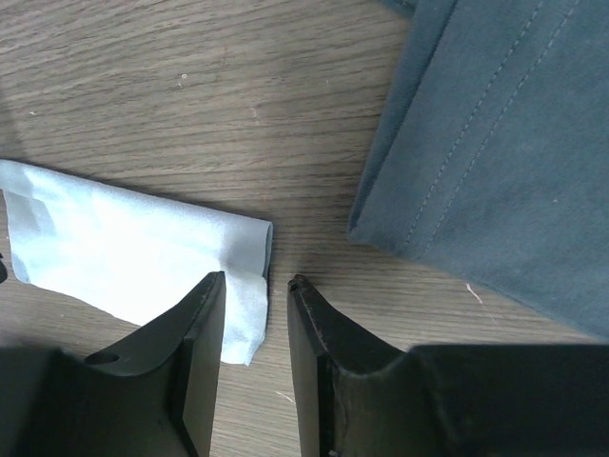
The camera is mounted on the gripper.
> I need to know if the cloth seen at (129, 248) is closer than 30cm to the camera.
yes
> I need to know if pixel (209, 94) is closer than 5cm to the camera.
no
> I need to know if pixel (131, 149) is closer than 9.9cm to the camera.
no
